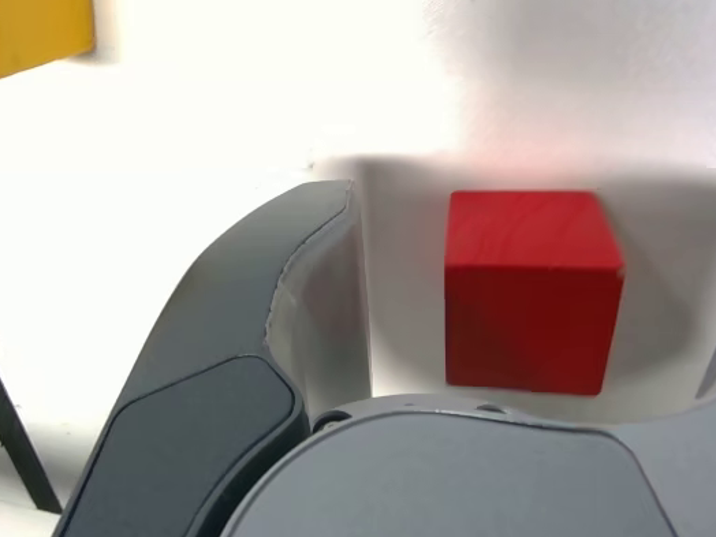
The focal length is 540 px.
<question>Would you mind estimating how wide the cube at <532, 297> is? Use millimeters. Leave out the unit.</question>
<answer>39</answer>
